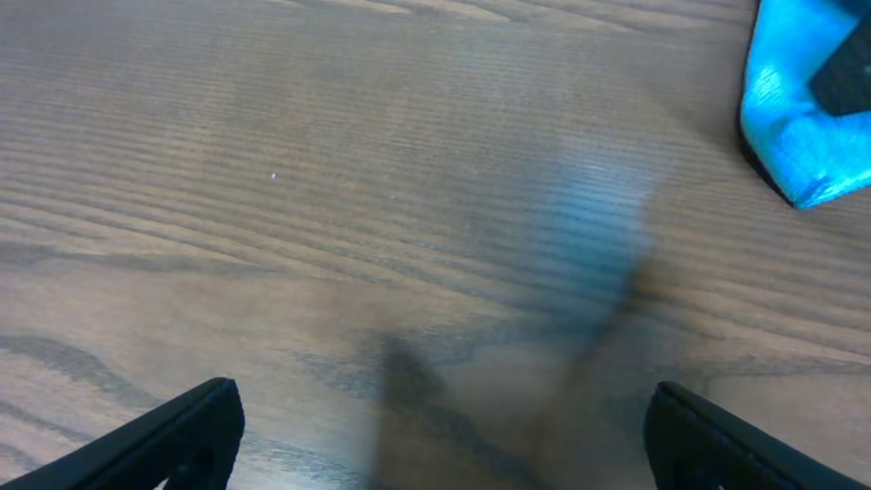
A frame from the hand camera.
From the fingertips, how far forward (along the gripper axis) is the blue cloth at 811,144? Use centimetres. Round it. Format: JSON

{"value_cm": 12}

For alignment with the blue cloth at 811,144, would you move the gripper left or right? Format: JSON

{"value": "right"}

